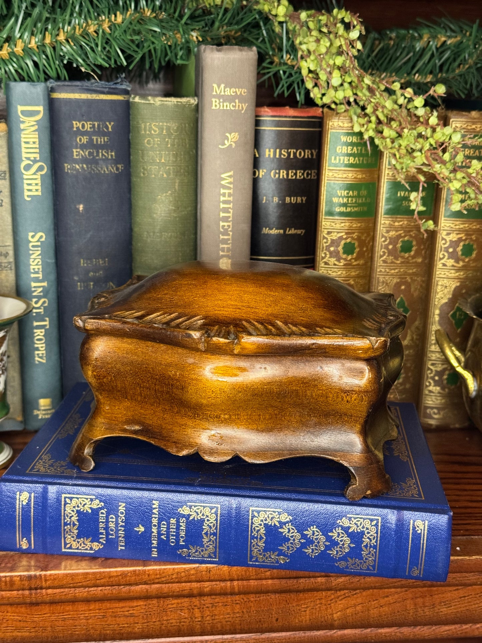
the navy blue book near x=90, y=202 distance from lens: 67.2 centimeters
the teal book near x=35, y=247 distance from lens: 67.6 centimeters
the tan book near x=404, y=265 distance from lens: 70.6 centimeters
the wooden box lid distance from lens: 57.1 centimeters
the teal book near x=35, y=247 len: 21.4 centimeters
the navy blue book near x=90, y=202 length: 19.5 centimeters
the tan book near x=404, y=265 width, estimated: 3.7 centimeters
